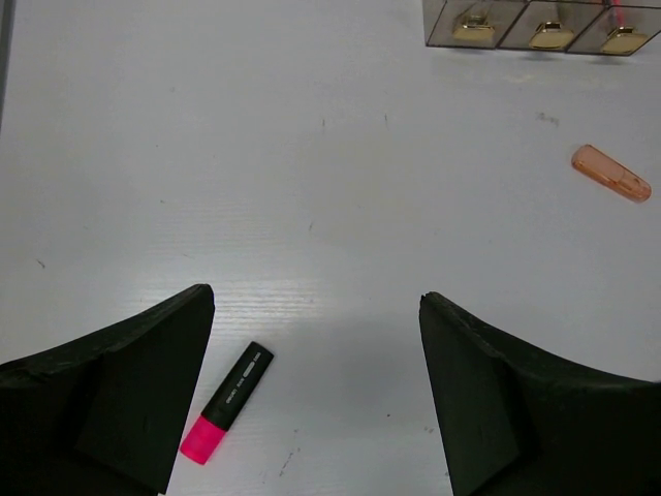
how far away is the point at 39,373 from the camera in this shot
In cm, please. 6.9 centimetres
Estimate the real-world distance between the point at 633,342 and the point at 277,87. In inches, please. 17.0 inches
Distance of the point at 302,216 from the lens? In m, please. 0.386 metres
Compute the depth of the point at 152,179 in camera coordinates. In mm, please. 381 millimetres
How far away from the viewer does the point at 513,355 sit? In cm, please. 8.5 centimetres
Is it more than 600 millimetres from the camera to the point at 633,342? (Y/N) N
